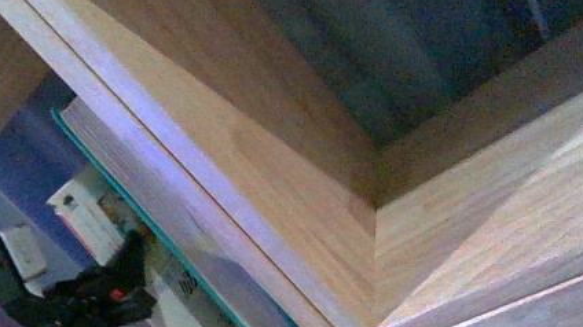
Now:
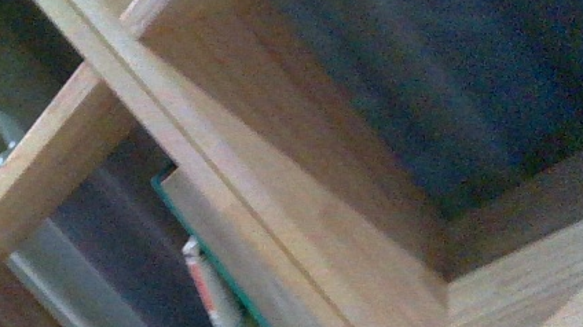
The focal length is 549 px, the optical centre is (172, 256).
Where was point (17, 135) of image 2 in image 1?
out of view
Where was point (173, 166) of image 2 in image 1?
[73, 95]
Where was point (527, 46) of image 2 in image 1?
out of view
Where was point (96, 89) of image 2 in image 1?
out of view
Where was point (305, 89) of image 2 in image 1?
[223, 8]
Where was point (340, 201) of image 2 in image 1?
[257, 125]
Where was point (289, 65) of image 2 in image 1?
out of view
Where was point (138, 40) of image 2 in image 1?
out of view
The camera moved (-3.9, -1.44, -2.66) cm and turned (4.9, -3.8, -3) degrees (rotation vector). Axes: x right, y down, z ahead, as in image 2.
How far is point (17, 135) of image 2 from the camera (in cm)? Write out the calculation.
In image 1: out of view, so can't triangulate
Depth by eye ≈ 54.7 cm
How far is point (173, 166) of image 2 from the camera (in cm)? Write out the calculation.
In image 1: (73, 95)
Lens distortion: small
Corrected for the turn = (73, 95) rotated by (-4.9, 3.8, 3) degrees = (119, 142)
Parallax in x = 119 - 173 = -54 px
Pixels from centre = 119 - 172 = -53 px
Depth = (focal length × move right - pixels from centre × move ahead) / parallax = (549 × (-3.9) - (-53) × (-2.66)) / (-54) = (-2141.1 - 140.98) / (-54) = -2282.08 / (-54) = 42.3 cm
